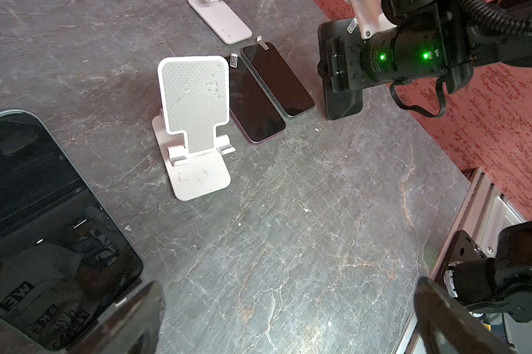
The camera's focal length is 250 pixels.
**On which side, left or right, of the fingers is the large phone at <33, 251>? Format: JSON**
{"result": "left"}

**Estimate the distance from the camera to the large phone at <33, 251>. Give it in inches. Format: JSON**
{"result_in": 6.0}

